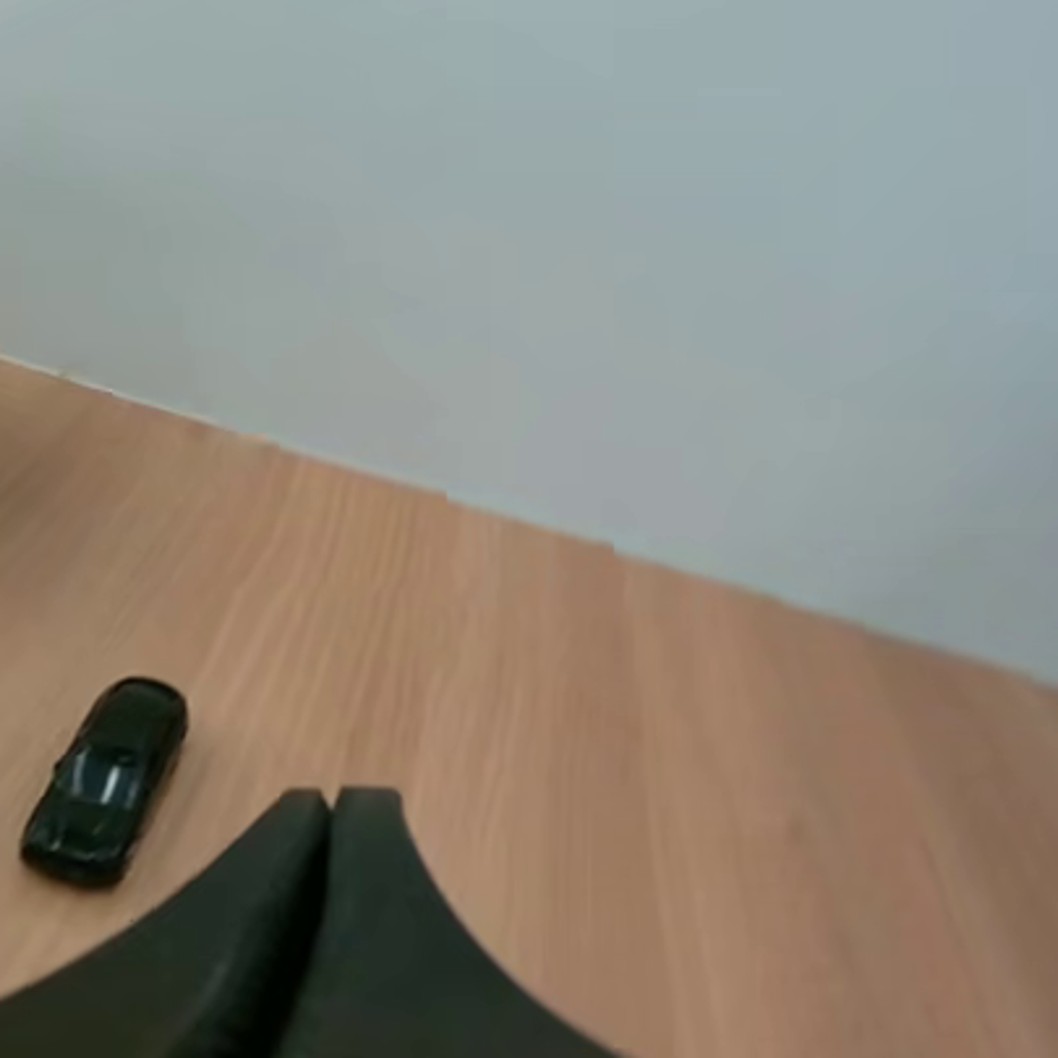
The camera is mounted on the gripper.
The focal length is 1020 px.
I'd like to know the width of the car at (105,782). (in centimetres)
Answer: 2.8 cm.
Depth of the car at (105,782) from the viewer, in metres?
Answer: 0.271 m.
